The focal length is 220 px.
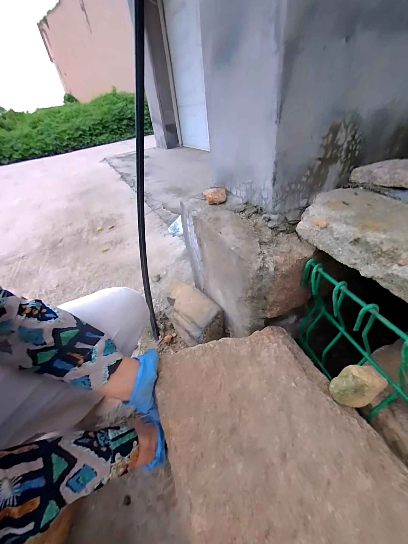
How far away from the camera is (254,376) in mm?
374

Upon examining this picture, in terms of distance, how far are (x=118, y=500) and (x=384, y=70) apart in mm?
925

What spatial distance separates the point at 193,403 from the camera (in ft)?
1.092

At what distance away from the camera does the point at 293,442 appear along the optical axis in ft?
0.961

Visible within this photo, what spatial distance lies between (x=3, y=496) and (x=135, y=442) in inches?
6.30

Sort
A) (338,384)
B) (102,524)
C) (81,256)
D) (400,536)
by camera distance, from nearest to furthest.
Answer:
(400,536) → (338,384) → (102,524) → (81,256)

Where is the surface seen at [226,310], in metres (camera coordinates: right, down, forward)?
(0.058, 0.097, 0.556)

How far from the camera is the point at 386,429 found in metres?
0.345

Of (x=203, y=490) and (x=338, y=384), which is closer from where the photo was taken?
(x=203, y=490)

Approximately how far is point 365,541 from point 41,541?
489mm

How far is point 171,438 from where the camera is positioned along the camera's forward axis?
0.299 m

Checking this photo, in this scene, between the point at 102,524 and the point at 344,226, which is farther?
the point at 102,524

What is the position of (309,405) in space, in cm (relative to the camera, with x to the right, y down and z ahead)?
(15.9, 20.3, 33.3)

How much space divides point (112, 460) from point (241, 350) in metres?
0.256

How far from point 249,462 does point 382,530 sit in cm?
14.4

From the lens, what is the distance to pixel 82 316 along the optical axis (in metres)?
0.325

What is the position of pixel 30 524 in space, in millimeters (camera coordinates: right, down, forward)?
(-181, 264, 229)

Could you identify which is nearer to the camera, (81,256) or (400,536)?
(400,536)

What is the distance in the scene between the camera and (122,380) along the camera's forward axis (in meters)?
0.313

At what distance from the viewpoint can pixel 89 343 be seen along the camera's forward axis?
30.7 centimetres

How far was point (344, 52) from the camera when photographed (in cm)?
34.7

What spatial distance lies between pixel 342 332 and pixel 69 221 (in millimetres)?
2030

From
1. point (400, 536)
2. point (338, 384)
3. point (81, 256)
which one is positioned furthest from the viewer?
point (81, 256)
